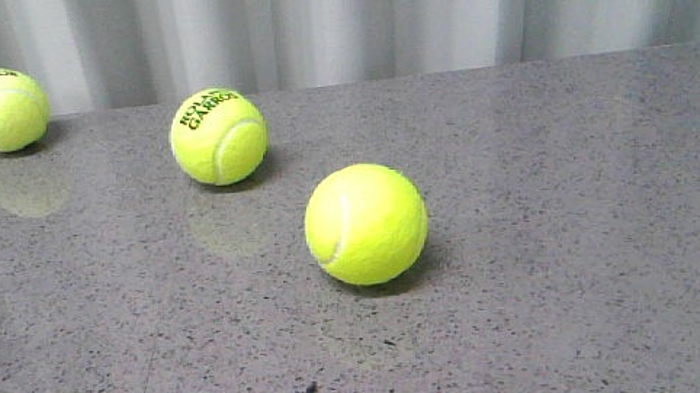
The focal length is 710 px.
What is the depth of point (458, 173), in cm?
49.5
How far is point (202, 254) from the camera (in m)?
0.445
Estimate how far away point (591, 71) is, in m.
0.611
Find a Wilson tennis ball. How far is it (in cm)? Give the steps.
Position in the image: (218, 134)
Opposite edges: (183, 102), (252, 170)
Size in pixels = sqrt((252 - 183)**2 + (170 - 102)**2) = 97 px
Real size ~ 6.6 cm
Depth = focal length * real size / size in pixels = 710 * 6.6 / 97 = 48.3 cm
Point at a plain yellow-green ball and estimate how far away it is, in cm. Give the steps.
Position in the image: (368, 212)
Opposite edges: (315, 257), (416, 190)
Size in pixels = sqrt((416 - 315)**2 + (257 - 190)**2) = 121 px
Real size ~ 6.5 cm
Depth = focal length * real size / size in pixels = 710 * 6.5 / 121 = 38.1 cm
